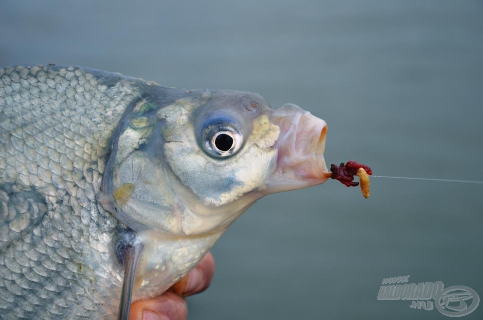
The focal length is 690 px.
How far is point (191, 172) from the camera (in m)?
0.23
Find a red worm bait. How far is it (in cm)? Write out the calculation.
Pixel: (349, 174)
Opposite edges: (330, 165), (368, 181)
Size in pixels = √((368 − 330)² + (181 − 165)²) = 41 px
True size ≈ 1.4 cm
Depth = focal length × true size / size in pixels = 690 × 1.4 / 41 = 23.6 cm
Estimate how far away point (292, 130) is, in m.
0.22
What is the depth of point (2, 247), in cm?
22.5
